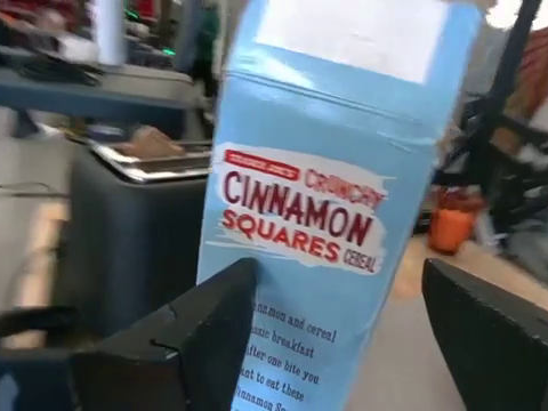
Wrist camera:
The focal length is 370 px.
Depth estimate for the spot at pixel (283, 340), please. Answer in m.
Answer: Roughly 0.117 m.
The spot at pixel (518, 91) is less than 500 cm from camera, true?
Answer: yep
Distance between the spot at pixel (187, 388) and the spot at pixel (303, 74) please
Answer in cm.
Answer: My estimate is 7.6 cm.
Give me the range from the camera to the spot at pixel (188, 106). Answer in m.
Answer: That's 0.834 m.
